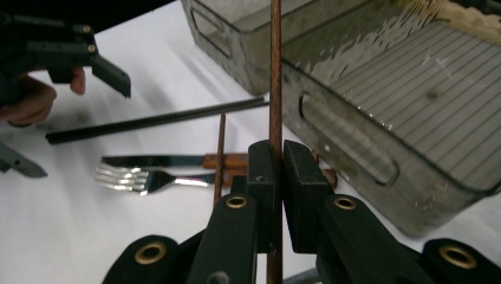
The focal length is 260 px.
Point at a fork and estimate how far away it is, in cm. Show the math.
Pixel: (138, 180)
Edges: (152, 192), (154, 169)
Span in the image = sqrt((154 - 152)^2 + (192 - 169)^2) = 23 px
Real span: about 2.0 cm
Distance from the camera = focal length * real span / span in the image = 260 * 2.0 / 23 = 22.6 cm
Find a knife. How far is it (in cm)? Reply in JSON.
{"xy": [13, 161], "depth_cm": 16.7}
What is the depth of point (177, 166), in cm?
22.9
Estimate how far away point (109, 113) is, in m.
0.29
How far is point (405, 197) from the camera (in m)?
0.15
